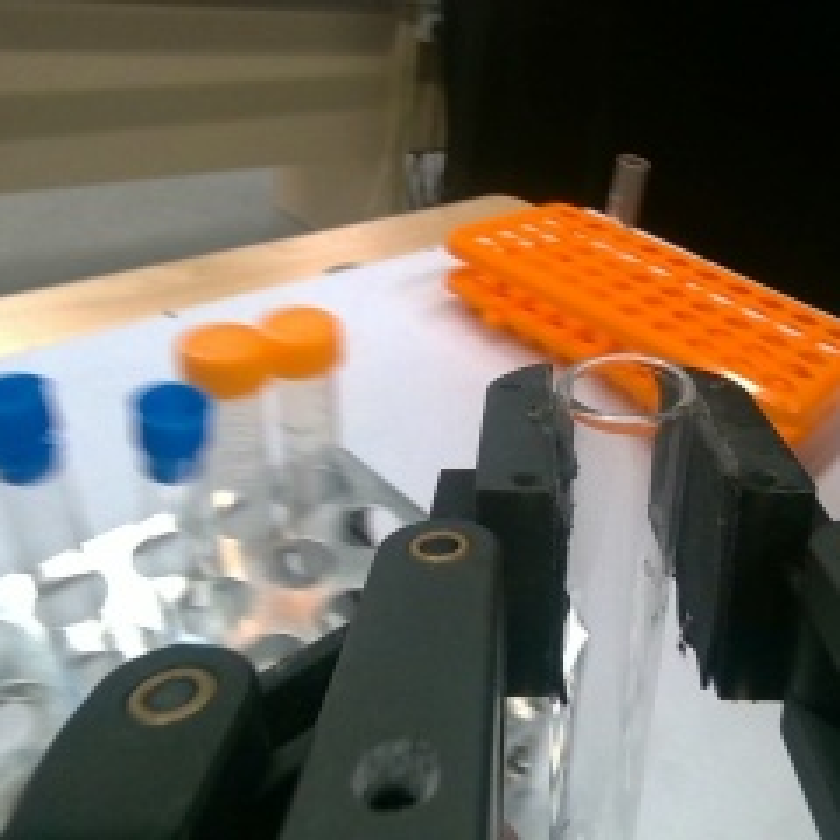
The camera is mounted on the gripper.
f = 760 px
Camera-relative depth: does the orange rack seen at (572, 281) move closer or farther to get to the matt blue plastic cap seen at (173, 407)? Closer.
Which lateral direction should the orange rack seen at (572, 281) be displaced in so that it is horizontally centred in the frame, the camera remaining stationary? Left.
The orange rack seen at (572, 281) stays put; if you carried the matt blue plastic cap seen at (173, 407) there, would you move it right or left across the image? Right.
